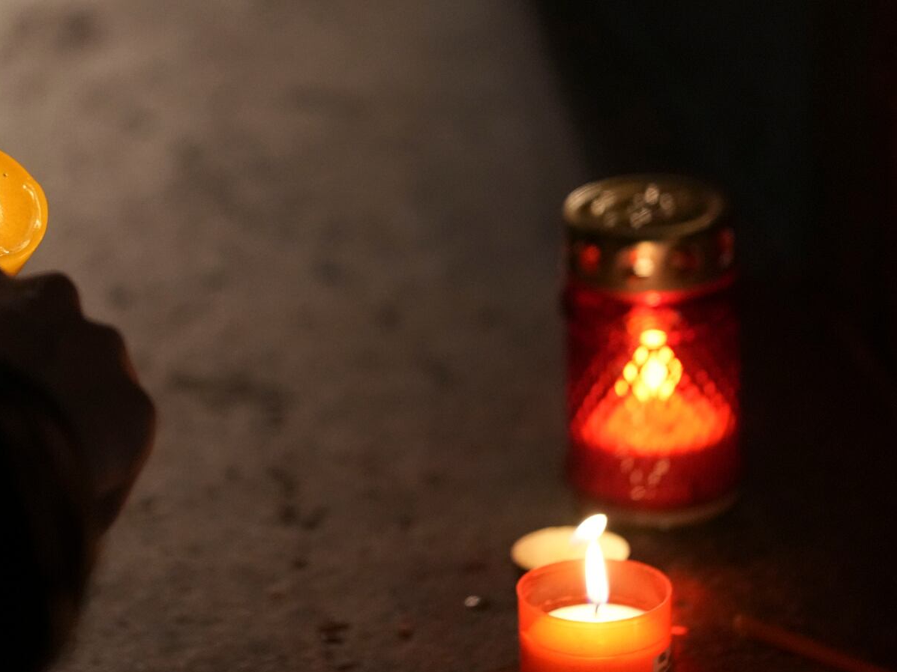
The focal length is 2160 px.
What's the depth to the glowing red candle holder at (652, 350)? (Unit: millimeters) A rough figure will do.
810

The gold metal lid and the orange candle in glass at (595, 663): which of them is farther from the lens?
gold metal lid

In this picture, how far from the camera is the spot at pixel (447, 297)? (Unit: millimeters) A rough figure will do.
1092

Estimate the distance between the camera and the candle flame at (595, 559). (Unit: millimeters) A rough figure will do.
686

